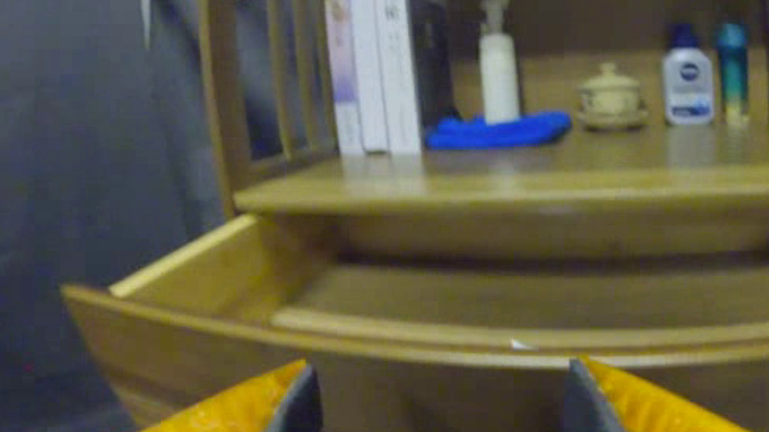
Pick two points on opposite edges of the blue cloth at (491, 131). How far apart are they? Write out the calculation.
True size ~ 15.4 cm
Opposite edges: (427, 136), (570, 126)
Size in the image = sqrt((570 - 427)**2 + (136 - 126)**2) = 143 px
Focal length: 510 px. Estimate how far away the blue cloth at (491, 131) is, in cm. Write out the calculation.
Distance = focal length * true size / size in the image = 510 * 15.4 / 143 = 54.9 cm
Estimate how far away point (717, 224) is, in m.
0.425
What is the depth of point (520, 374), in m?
0.159
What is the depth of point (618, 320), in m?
0.351
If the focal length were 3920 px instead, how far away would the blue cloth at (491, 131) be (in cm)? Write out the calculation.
Distance = focal length * true size / size in the image = 3920 * 15.4 / 143 = 422.2 cm
